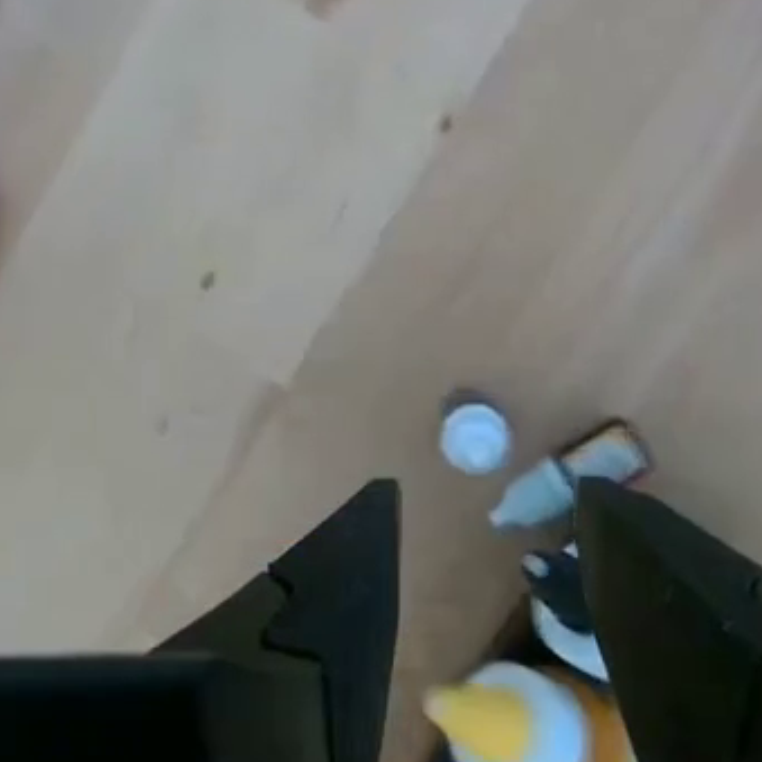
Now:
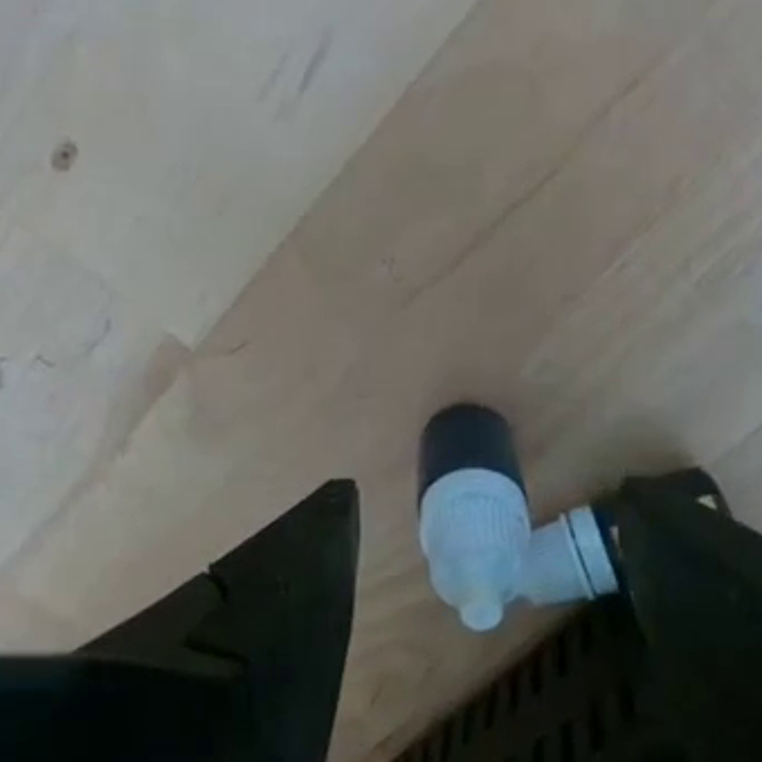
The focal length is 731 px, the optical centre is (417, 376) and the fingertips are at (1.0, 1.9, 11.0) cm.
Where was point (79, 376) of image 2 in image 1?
[215, 417]
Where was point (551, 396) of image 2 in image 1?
[515, 382]
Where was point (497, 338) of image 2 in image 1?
[474, 345]
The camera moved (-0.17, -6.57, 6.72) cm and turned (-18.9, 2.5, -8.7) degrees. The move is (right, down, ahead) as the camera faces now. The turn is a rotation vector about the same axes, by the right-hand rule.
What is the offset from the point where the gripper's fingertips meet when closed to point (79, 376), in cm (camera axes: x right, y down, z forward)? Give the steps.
Match in image 1: (215, 417)
Lens distortion: small
With the camera's turn undone = (215, 417) rotated by (18.9, -2.5, 8.7) degrees = (185, 134)
Shift in y = 134 - 376 = -242 px
Pixels from centre = 134 - 376 = -242 px
Depth = (focal length * move down - pixels from centre * move ahead) / shift = (731 * (-6.57) - (-242) * 6.72) / (-242) = (-4802.67 - (-1626.24)) / (-242) = -3176.43 / (-242) = 13.1 cm
Right of the camera = (x - centre x) * depth / focal length = (79 - 417) * 13.1 / 731 = -6.1 cm
Down from the camera = (y - centre y) * depth / focal length = (376 - 376) * 13.1 / 731 = 0.0 cm
From the fingertips = (right, down, depth) - fingertips = (-6.1, 0.0, 13.1) - (1.0, 1.9, 11.0) = (-7.1, -1.9, 2.1) cm
Would the fingertips close on that exact spot? no
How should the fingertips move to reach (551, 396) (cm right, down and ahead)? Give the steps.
Match in image 1: (515, 382)
Lens distortion: small
With the camera's turn undone = (515, 382) rotated by (18.9, -2.5, 8.7) degrees = (503, 147)
Shift in y = 147 - 396 = -249 px
Pixels from centre = 147 - 376 = -229 px
Depth = (focal length * move down - pixels from centre * move ahead) / shift = (731 * (-6.57) - (-229) * 6.72) / (-249) = (-4802.67 - (-1538.88)) / (-249) = -3263.79 / (-249) = 13.1 cm
Right of the camera = (x - centre x) * depth / focal length = (551 - 417) * 13.1 / 731 = 2.4 cm
Down from the camera = (y - centre y) * depth / focal length = (396 - 376) * 13.1 / 731 = 0.4 cm
From the fingertips = (right, down, depth) - fingertips = (2.4, 0.4, 13.1) - (1.0, 1.9, 11.0) = (1.4, -1.5, 2.1) cm
Would the fingertips close on that exact spot? no
